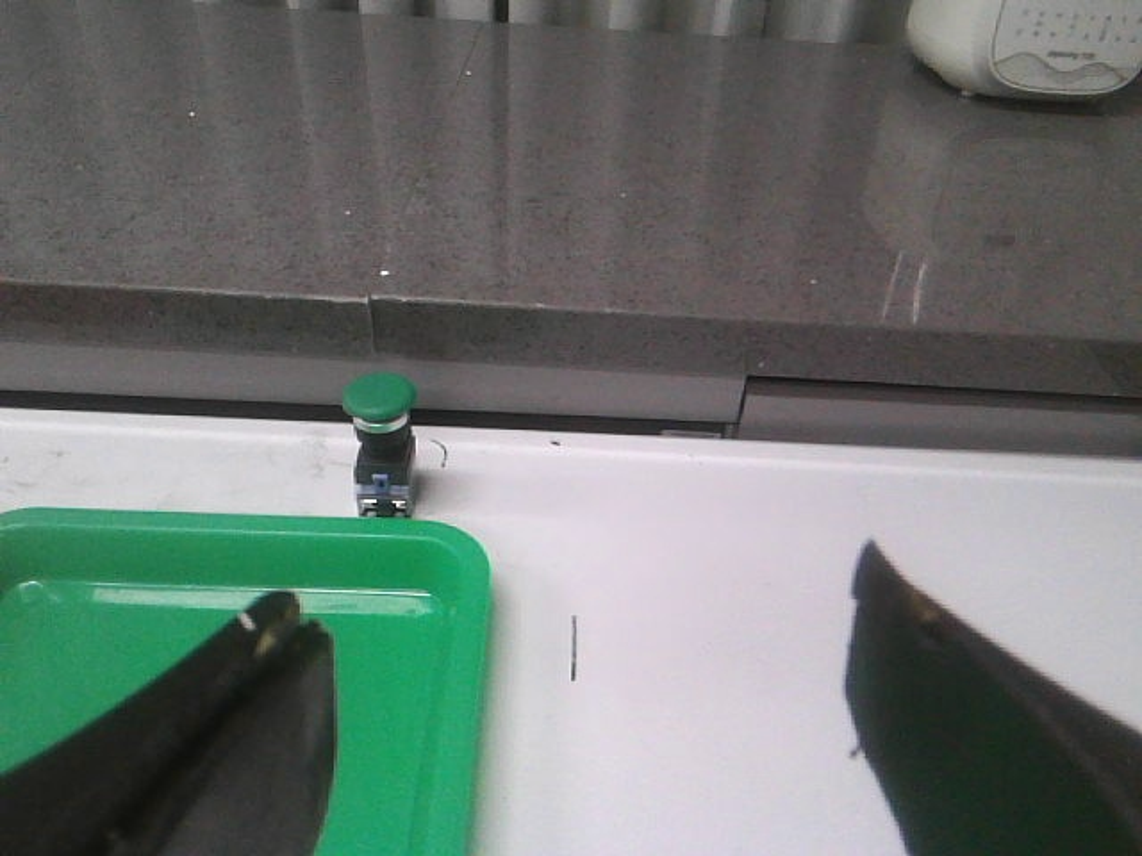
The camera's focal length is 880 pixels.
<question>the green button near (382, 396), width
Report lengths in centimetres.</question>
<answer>About 4 cm.</answer>
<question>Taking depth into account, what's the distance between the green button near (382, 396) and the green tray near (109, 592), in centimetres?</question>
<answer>About 16 cm.</answer>
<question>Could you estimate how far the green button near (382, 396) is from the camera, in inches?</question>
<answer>About 18 in.</answer>
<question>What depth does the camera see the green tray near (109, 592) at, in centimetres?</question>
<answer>About 44 cm.</answer>
